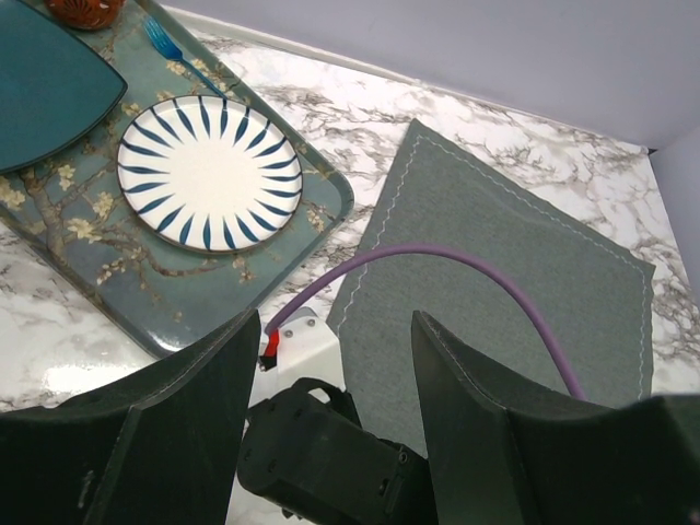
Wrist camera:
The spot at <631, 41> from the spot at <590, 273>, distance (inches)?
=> Approximately 14.0 in.
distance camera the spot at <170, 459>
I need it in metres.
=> Approximately 0.077 m.
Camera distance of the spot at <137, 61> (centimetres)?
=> Approximately 51.7 cm.
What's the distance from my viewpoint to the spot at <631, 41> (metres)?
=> Approximately 0.635 m.
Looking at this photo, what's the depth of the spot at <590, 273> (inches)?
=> Approximately 26.5 in.
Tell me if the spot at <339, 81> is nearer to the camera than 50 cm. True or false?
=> False.
